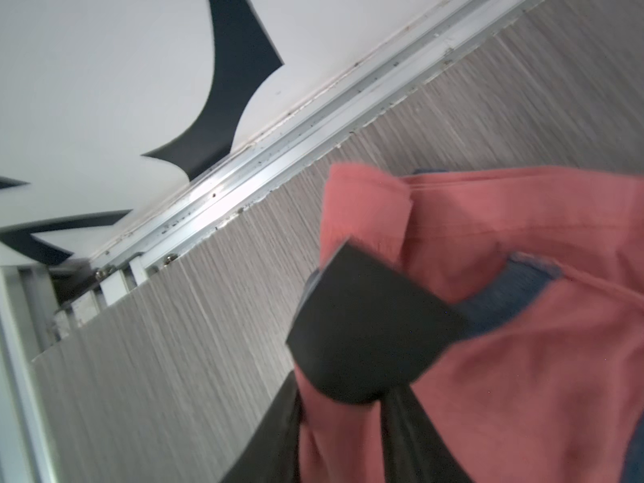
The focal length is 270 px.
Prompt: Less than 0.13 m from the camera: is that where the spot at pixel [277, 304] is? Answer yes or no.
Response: No.

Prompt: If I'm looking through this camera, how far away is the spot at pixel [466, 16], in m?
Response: About 0.172 m from the camera.

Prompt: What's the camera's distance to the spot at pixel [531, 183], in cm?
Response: Close to 12.8 cm.

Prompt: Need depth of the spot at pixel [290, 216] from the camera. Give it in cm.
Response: Roughly 16.1 cm.

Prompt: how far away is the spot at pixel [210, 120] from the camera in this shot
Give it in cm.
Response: That's 18.3 cm.

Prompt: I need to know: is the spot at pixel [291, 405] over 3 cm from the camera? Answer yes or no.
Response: Yes.

